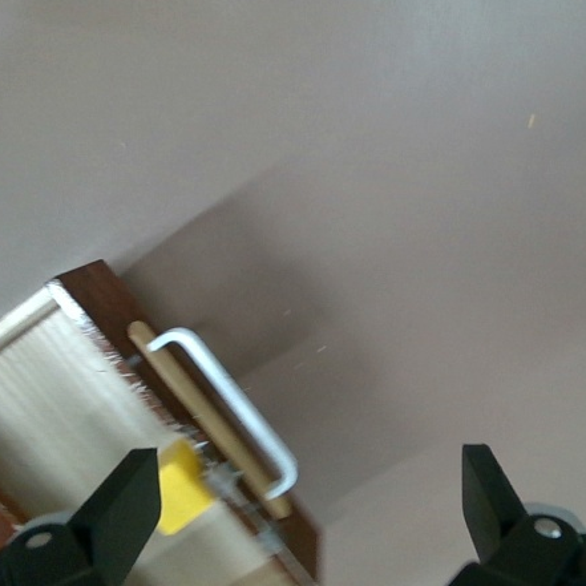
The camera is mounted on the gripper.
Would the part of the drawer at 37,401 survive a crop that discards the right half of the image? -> yes
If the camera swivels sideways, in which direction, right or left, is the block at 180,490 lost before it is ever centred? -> right
